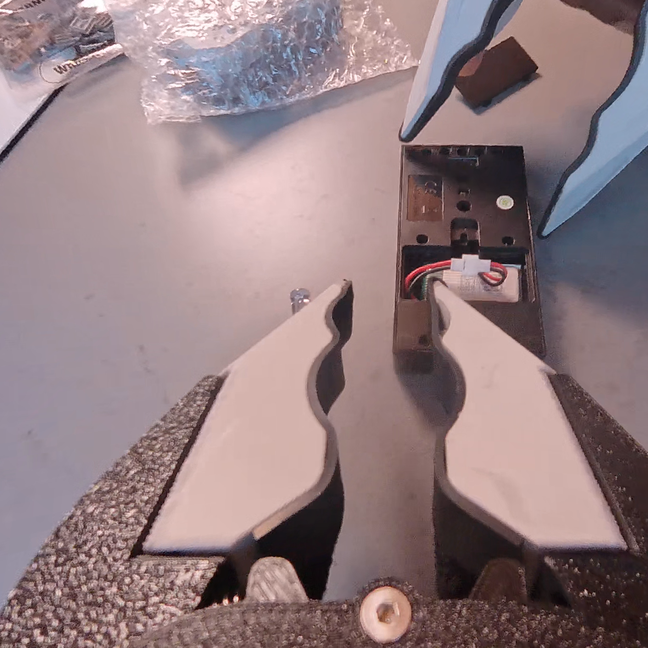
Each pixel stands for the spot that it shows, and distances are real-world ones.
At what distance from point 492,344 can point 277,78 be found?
0.695ft

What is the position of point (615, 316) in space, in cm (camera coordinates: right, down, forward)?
(12.8, -0.3, 17.3)

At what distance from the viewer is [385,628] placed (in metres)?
0.05

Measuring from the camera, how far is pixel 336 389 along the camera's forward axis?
0.11 metres

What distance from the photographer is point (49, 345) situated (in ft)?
0.71

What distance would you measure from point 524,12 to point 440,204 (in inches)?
7.29

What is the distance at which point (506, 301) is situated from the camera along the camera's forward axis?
165 mm

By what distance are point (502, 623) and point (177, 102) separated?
25.6cm

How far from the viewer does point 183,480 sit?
77 millimetres

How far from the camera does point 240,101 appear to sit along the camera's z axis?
247mm

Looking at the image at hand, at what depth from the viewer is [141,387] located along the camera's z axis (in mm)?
200

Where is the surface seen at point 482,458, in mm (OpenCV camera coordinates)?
(28, 24, 72)

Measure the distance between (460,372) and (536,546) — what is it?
0.137 ft

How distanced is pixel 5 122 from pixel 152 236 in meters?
0.12

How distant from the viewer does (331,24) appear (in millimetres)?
252

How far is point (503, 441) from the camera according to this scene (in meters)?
0.07

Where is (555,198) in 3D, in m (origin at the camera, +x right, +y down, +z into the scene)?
(0.097, -0.052, 0.169)
